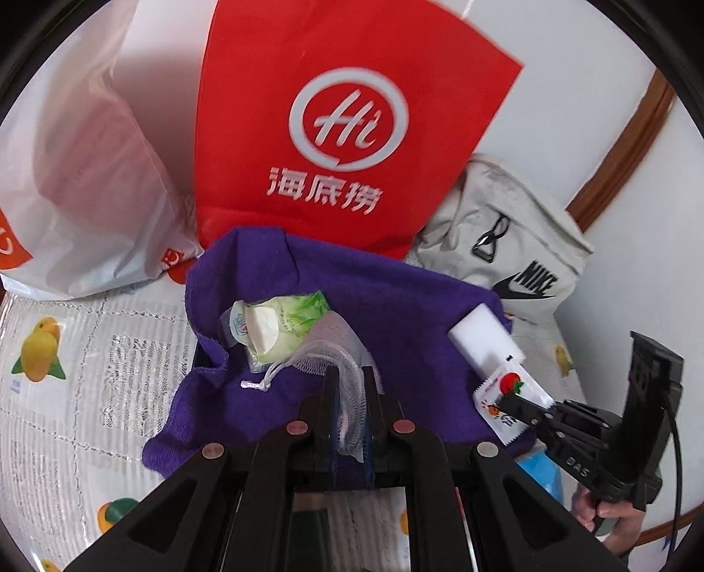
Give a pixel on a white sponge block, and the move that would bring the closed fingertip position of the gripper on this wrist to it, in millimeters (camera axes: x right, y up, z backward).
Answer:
(484, 343), offset (145, -6, -128)

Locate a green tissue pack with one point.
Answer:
[281, 325]

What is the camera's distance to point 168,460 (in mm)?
106

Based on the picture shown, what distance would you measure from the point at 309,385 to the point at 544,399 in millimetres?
203

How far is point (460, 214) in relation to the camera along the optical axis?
0.29 m

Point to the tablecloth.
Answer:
(66, 352)

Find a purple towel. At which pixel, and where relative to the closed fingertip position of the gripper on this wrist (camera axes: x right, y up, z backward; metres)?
(387, 308), offset (0.043, 0.032, -0.153)

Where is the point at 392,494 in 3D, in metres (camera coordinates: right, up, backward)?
(0.037, -0.156, -0.181)

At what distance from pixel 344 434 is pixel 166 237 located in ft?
0.75

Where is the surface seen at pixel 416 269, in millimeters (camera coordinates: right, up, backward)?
(75, 39, -288)

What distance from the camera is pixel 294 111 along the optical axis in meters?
0.15

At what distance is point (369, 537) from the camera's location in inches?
6.06

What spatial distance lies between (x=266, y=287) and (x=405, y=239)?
0.489ft

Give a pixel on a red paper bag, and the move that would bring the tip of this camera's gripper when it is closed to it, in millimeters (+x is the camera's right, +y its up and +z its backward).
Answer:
(352, 128), offset (4, 163, -35)

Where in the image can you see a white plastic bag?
(79, 175)

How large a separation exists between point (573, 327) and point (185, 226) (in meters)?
0.79

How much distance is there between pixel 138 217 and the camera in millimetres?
159

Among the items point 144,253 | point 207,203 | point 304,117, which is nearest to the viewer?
point 304,117

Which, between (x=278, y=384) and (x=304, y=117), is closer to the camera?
(x=304, y=117)

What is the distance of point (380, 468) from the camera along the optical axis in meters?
0.07

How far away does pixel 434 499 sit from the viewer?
0.05 meters

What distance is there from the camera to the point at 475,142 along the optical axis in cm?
18.0

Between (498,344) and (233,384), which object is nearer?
(233,384)
